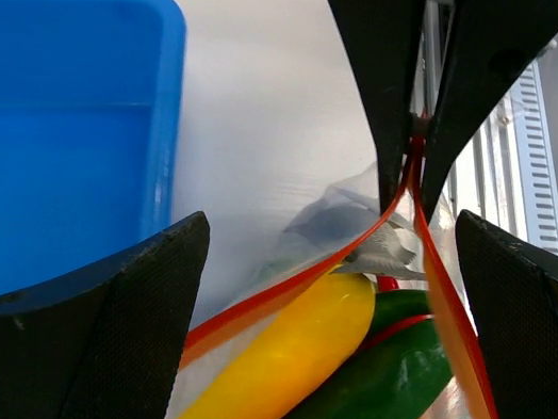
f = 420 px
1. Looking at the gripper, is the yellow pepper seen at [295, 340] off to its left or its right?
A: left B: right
A
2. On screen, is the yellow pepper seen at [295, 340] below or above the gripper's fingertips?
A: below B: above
A
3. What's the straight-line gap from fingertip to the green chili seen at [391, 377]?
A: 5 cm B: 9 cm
B
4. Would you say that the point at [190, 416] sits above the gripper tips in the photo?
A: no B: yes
A
